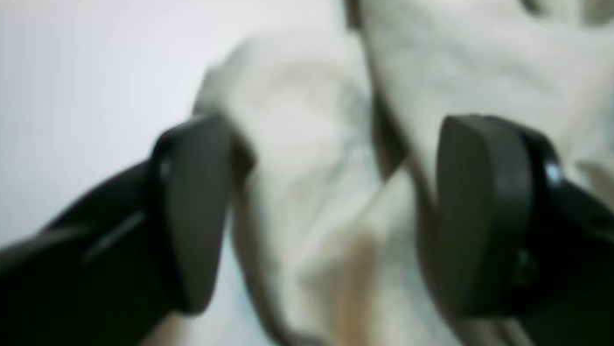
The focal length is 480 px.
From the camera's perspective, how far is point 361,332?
0.142 metres

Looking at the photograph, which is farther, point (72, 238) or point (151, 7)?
point (151, 7)

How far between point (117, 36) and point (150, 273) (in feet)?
0.324

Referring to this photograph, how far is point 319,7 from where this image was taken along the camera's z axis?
0.181 metres

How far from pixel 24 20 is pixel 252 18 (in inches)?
2.75

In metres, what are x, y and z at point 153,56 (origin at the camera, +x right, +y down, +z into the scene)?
(-0.049, -0.038, 0.158)

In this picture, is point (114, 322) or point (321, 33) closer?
point (114, 322)

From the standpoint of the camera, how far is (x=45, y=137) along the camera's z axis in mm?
142

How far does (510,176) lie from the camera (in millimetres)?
79

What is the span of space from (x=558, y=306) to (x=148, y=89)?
129mm

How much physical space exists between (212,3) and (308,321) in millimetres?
112

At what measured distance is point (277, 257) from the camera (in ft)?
0.469

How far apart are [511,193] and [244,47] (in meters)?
0.109

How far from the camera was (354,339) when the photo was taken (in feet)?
0.466

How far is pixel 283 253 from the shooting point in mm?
144

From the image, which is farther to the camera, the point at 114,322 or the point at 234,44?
the point at 234,44

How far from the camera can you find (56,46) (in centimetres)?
15.0

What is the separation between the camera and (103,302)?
0.250 ft

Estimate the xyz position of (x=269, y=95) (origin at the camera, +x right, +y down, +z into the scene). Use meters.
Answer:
(-0.012, -0.025, 0.156)

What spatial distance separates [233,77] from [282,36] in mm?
25

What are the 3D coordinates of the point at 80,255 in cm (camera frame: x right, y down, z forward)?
(-3.2, 1.2, 7.1)
